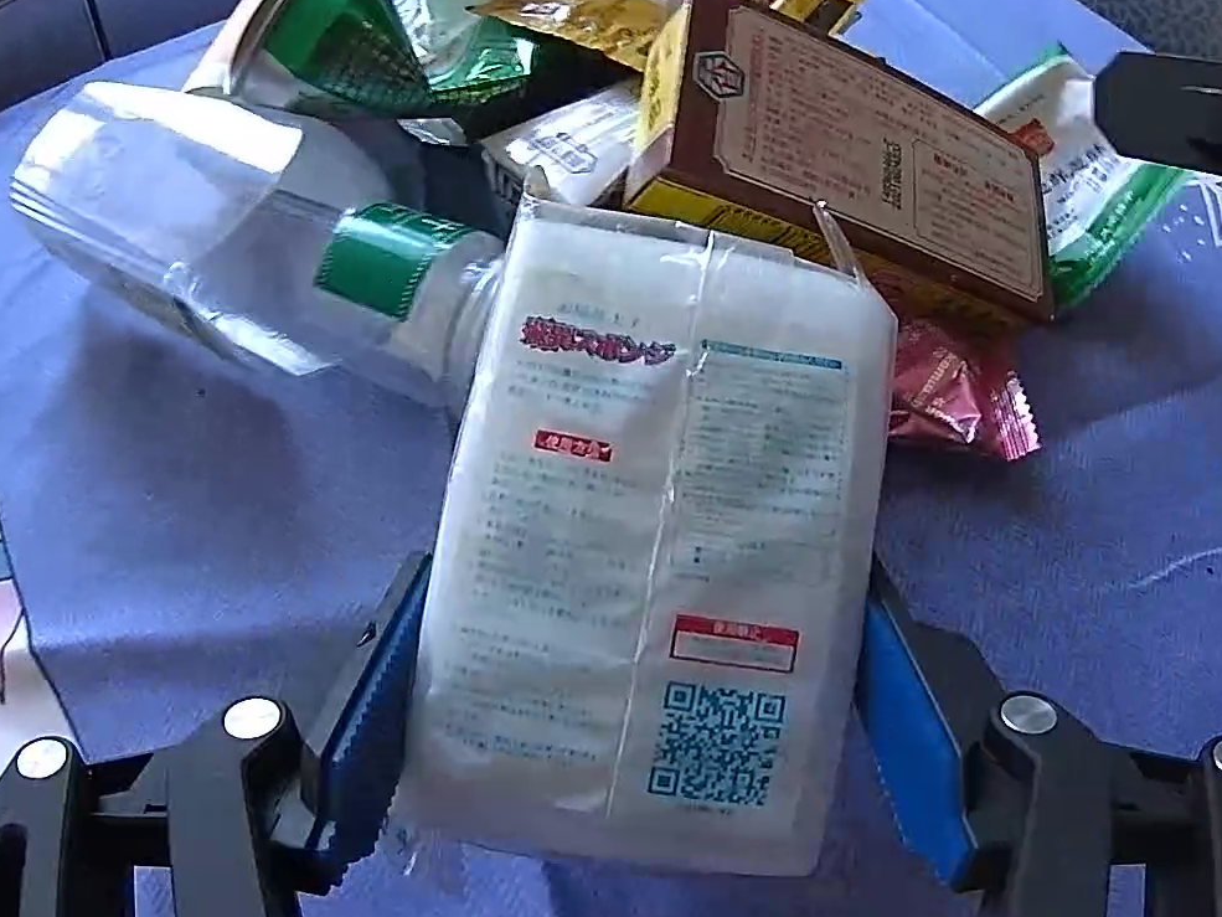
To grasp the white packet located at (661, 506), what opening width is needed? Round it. 2 in
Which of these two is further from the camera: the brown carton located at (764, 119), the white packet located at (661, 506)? Looks like the brown carton.
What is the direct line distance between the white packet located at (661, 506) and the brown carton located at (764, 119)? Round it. The distance is about 4 in.
